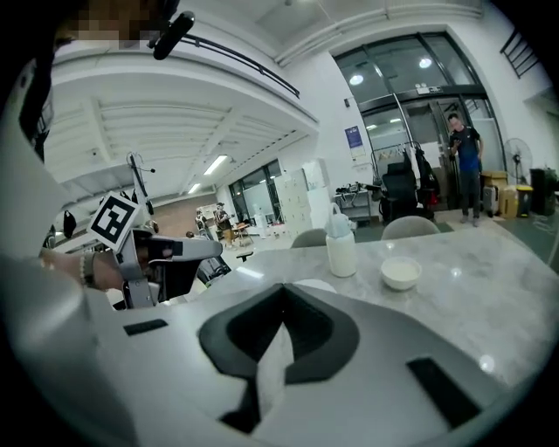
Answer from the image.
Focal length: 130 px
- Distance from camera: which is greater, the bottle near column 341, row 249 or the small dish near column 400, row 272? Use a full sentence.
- When the bottle near column 341, row 249 and the small dish near column 400, row 272 are compared by camera distance, the farther is the bottle.
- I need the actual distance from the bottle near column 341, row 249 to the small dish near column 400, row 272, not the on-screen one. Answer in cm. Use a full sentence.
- The bottle near column 341, row 249 and the small dish near column 400, row 272 are 16.4cm apart.
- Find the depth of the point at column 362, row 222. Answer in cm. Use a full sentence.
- The distance from the camera to the point at column 362, row 222 is 261.4cm.
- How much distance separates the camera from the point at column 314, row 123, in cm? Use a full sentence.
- From the lens, the point at column 314, row 123 is about 266.8cm away.
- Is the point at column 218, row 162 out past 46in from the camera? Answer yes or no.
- yes
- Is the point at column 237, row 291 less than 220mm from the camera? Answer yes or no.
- no
